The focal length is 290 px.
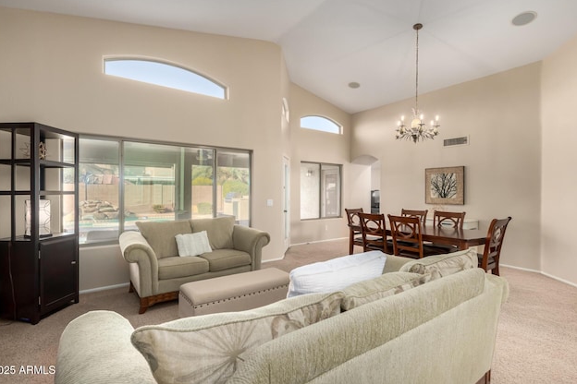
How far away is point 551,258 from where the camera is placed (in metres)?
4.51

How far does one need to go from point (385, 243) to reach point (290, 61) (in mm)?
3957

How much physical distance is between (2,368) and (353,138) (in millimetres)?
7515

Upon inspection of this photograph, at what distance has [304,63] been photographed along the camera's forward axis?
5.70m

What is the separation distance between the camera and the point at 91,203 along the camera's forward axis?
151 inches

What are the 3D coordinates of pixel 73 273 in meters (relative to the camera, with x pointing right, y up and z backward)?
(-2.50, -0.95, -3.30)

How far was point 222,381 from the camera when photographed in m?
0.81

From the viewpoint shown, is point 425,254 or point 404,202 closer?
point 425,254

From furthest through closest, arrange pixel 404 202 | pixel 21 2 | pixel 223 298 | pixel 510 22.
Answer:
pixel 404 202 → pixel 510 22 → pixel 21 2 → pixel 223 298

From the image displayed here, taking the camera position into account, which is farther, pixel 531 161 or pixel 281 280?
pixel 531 161

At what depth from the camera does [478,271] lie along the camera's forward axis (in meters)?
1.67

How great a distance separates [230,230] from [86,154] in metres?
2.19

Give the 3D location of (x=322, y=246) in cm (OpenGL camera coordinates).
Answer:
(80, -129, -685)

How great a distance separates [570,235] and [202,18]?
20.2 feet

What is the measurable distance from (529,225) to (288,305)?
218 inches

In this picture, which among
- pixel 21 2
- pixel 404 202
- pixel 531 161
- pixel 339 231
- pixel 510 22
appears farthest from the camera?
pixel 339 231

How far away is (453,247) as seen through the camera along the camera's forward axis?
4.08 meters

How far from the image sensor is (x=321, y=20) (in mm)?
4336

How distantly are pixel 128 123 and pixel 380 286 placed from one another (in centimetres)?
401

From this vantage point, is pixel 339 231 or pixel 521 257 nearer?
pixel 521 257

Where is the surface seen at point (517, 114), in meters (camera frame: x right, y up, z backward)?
(3.93, 1.34, -4.95)

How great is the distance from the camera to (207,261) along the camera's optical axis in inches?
138

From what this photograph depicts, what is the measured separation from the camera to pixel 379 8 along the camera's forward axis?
393cm
